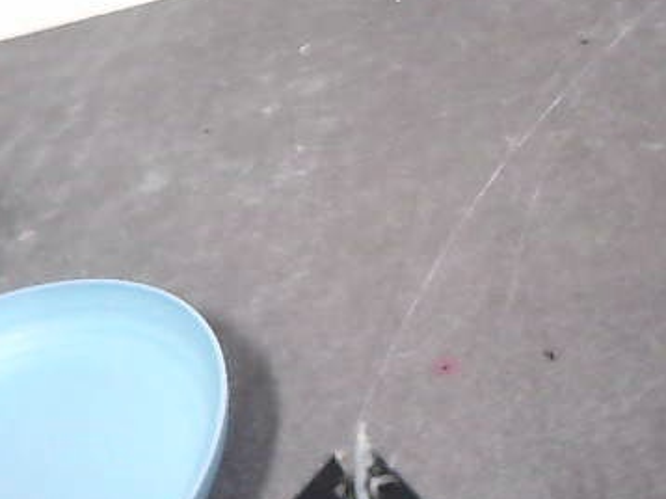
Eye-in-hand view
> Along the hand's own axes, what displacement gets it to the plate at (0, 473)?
left: 5.1 inches; down: 3.7 inches; forward: 5.9 inches
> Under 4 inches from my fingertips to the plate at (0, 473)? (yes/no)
no
